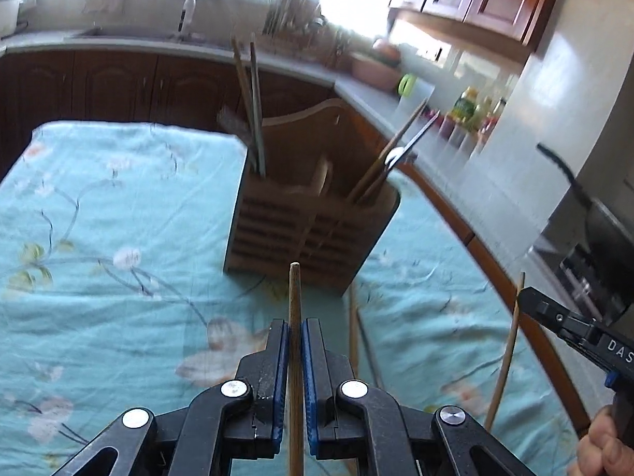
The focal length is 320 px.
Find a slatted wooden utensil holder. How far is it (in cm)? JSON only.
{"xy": [282, 223], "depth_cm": 29.2}
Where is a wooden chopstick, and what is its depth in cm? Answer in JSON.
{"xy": [515, 314], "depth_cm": 19.0}
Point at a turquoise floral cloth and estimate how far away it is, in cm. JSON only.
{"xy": [86, 300], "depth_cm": 24.5}
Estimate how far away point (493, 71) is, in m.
0.997
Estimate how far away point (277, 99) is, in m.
1.194
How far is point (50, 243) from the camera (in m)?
0.270
